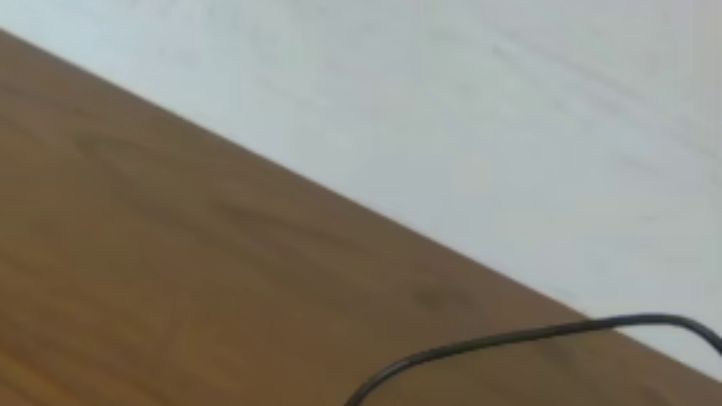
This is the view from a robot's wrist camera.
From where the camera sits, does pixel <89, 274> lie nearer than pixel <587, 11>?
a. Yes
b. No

a. Yes

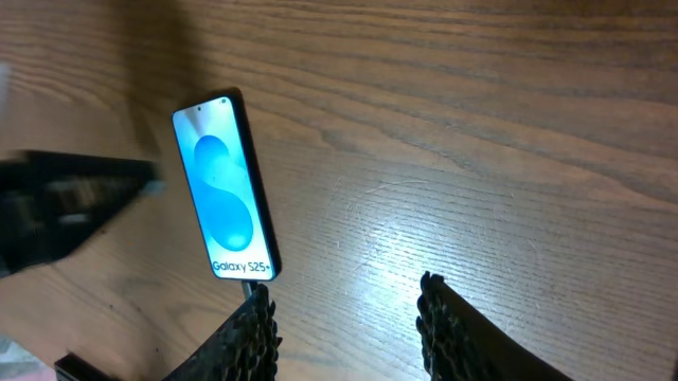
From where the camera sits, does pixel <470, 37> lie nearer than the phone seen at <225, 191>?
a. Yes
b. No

a. Yes

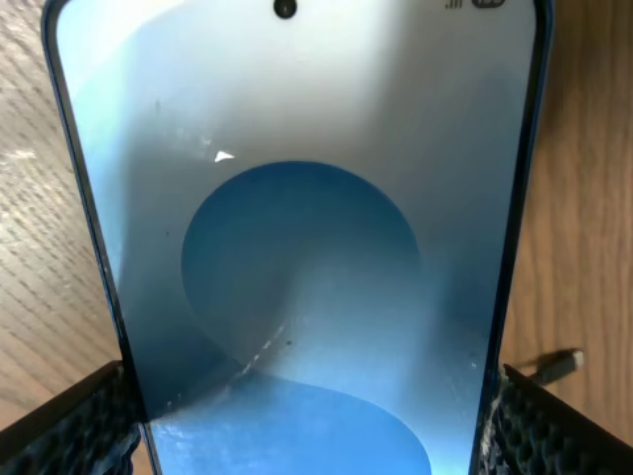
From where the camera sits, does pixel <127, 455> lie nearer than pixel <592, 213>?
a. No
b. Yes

b. Yes

